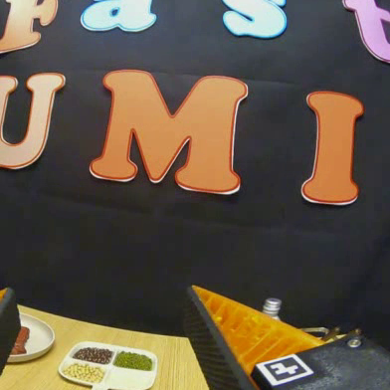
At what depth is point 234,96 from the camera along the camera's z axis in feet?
2.525

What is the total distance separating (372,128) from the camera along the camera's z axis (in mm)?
755

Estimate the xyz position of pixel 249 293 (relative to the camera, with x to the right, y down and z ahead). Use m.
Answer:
(0.139, 0.265, 0.744)

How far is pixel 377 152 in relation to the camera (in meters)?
0.750

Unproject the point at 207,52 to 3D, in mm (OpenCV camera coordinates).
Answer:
(52, -425, 791)

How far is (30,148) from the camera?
79.5 centimetres

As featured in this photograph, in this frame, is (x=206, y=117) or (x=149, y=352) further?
(x=206, y=117)

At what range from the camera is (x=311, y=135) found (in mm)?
758

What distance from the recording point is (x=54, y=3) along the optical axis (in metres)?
0.842

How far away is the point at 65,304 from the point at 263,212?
1.844ft

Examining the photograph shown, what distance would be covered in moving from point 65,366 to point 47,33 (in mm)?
1027

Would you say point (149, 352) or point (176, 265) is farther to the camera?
point (176, 265)

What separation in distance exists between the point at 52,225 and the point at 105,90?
0.436m

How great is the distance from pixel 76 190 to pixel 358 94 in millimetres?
801

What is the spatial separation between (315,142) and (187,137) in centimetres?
31.8

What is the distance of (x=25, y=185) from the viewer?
2.616ft

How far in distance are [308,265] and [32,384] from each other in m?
0.635

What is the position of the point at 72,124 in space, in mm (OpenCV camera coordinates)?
(-315, -211, 793)

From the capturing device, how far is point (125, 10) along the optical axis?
821mm

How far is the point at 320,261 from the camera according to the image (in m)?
0.742
